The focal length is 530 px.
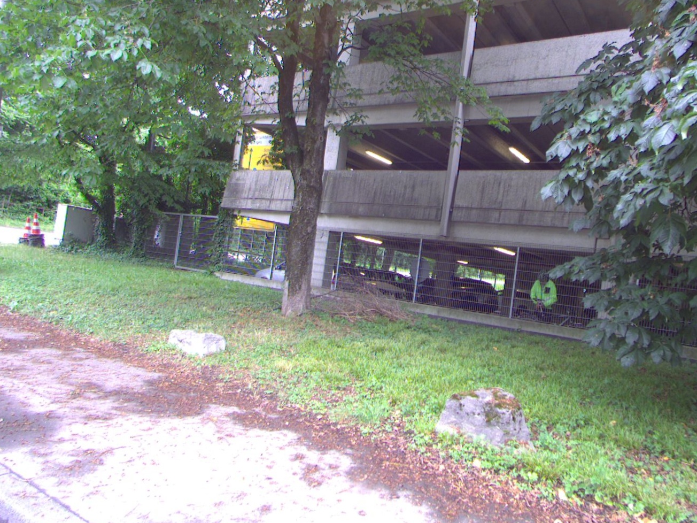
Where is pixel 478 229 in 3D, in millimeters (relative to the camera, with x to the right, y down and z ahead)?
(3044, -714, 12073)

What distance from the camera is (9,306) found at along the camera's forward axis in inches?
349

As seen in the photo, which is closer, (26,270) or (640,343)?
(640,343)

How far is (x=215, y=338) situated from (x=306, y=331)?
176 centimetres

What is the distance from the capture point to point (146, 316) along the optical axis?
27.8ft

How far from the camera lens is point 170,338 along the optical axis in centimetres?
735

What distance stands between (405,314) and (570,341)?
3.35 m

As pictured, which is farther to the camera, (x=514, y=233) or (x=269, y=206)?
(x=269, y=206)

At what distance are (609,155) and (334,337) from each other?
4736mm

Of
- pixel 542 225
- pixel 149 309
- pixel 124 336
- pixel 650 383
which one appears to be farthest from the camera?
pixel 542 225

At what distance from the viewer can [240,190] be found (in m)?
17.1

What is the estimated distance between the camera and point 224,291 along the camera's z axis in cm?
1280

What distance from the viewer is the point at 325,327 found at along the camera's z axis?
845 centimetres

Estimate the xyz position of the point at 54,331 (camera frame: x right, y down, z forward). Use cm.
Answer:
(-385, 90, 743)

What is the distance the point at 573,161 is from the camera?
4195 millimetres

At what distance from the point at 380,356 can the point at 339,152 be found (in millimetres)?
9331

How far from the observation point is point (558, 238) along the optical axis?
35.7ft

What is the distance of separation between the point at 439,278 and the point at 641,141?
60.5ft

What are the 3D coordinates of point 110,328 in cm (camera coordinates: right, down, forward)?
(-319, 88, 753)

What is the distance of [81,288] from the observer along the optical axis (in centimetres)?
1104

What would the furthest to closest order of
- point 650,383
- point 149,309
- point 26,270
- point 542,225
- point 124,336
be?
point 26,270
point 542,225
point 149,309
point 124,336
point 650,383

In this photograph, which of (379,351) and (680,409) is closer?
(680,409)

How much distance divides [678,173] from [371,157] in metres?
16.8
